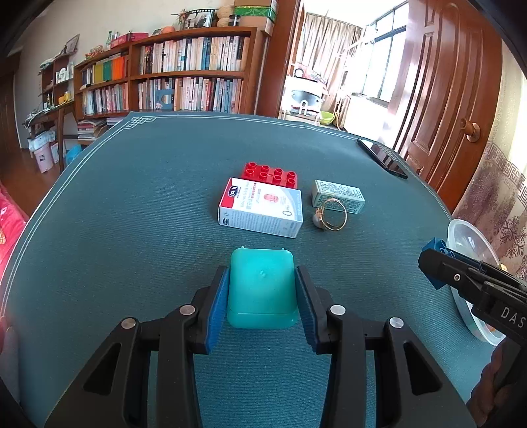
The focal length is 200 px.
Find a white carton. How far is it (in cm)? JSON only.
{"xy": [251, 205], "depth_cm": 17.8}
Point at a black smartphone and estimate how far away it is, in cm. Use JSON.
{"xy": [375, 150], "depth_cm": 42.5}
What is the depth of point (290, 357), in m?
0.114
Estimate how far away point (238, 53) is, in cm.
77.6
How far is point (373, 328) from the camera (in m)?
0.067
